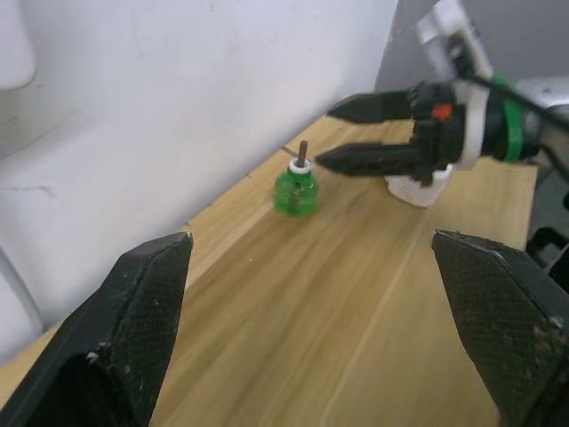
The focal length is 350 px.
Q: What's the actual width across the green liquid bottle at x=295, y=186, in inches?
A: approximately 1.7in
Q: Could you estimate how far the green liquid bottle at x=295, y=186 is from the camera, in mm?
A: approximately 346mm
